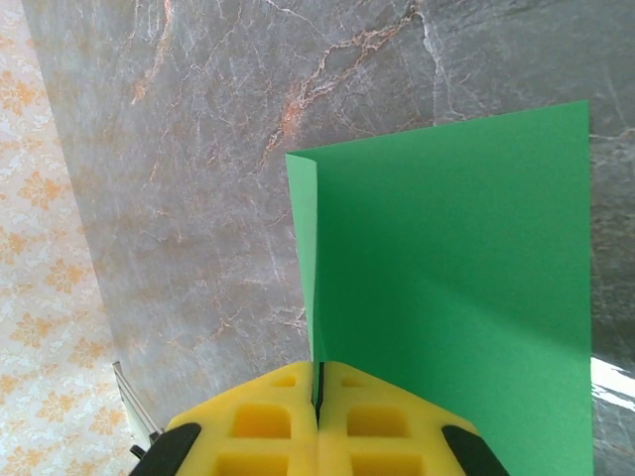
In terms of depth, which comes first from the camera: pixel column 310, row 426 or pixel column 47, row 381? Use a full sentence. In this photo, of pixel column 310, row 426 and pixel column 47, row 381, the one closer to the camera is pixel column 310, row 426.
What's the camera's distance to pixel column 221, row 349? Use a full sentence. From the lens, pixel column 221, row 349 is about 10.3 in away.
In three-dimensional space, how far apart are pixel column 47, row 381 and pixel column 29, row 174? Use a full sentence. The segment joining pixel column 47, row 381 and pixel column 29, row 174 has a length of 13.3 in.
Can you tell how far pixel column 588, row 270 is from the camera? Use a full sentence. In camera coordinates, pixel column 588, row 270 has a depth of 3.2 in.
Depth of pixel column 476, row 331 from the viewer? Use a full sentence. Along the camera's viewing axis, pixel column 476, row 331 is 4.0 in out.
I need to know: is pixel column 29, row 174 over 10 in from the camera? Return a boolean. true
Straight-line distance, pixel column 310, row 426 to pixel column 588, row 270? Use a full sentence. Measured in 3D, the distance from pixel column 310, row 426 to pixel column 588, row 270 is 2.6 in.
